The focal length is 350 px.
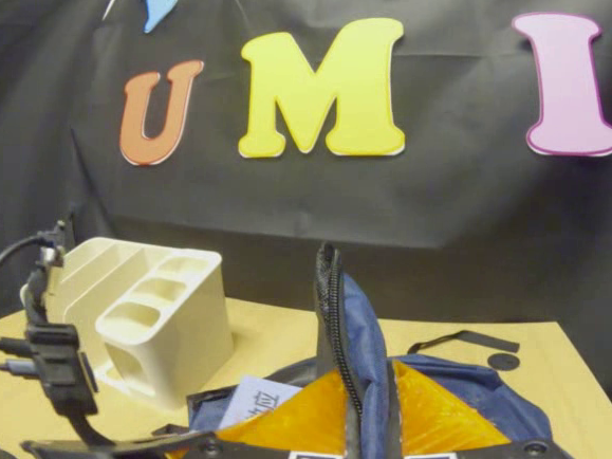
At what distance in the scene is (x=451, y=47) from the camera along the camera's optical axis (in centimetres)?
49.0

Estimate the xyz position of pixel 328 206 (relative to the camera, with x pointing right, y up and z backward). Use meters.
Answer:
(0.041, 0.049, -0.642)

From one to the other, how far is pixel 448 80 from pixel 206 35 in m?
0.613

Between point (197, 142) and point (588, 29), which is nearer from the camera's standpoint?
point (588, 29)

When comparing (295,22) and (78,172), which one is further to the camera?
(78,172)

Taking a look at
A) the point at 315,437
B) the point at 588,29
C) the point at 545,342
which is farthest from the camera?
the point at 545,342

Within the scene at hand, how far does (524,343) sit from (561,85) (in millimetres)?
511

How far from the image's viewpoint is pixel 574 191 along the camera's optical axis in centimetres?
43.4

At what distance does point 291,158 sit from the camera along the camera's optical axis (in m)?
0.666

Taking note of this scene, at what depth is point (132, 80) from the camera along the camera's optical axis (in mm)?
823

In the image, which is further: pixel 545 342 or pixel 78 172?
pixel 78 172

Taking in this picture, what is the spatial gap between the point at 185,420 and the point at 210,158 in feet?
1.966

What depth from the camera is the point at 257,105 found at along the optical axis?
0.684m

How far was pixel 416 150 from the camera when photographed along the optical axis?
550mm

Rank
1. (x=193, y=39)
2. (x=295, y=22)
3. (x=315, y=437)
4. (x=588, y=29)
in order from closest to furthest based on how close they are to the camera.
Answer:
1. (x=315, y=437)
2. (x=588, y=29)
3. (x=295, y=22)
4. (x=193, y=39)

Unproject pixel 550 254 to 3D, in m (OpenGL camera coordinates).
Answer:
(0.412, -0.047, -0.485)

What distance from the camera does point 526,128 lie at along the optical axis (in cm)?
44.5

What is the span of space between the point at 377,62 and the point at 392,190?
27.1cm

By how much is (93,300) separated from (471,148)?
0.642m

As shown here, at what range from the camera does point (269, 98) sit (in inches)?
26.35

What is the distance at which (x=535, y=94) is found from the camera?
42.5 centimetres

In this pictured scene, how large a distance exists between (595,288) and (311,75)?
27.86 inches

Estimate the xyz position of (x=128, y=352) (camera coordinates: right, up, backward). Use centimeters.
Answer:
(-21.1, -15.4, -33.6)
